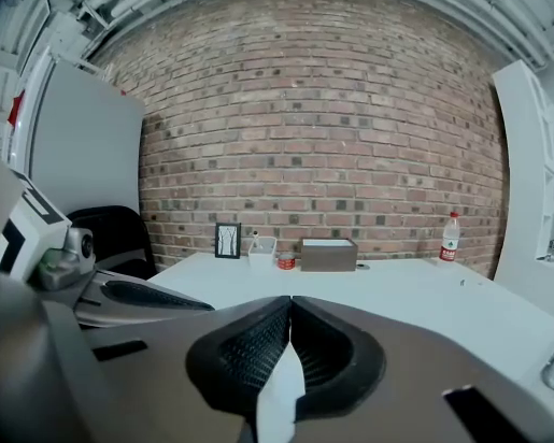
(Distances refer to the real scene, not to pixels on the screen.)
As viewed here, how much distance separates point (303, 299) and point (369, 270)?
0.540 m

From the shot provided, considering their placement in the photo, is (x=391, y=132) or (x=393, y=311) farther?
(x=391, y=132)

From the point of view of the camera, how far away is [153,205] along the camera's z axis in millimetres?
748

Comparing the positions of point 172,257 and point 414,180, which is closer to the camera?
point 414,180

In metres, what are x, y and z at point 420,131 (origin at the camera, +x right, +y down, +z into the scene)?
(0.617, -0.400, 0.500)

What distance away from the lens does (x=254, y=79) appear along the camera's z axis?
0.575m

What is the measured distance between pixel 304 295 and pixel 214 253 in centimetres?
48.4

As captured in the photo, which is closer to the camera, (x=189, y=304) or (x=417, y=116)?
(x=189, y=304)

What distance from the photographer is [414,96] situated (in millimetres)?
471

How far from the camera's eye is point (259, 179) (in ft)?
2.114

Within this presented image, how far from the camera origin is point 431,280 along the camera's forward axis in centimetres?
38.8

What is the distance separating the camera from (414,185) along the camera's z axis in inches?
21.49

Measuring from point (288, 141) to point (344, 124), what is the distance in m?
0.238

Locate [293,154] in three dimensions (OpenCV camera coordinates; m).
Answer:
(0.060, -0.265, 0.609)

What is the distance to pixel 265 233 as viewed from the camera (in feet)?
2.223

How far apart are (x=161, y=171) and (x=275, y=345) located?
0.903 metres

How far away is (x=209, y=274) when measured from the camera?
20.84 inches
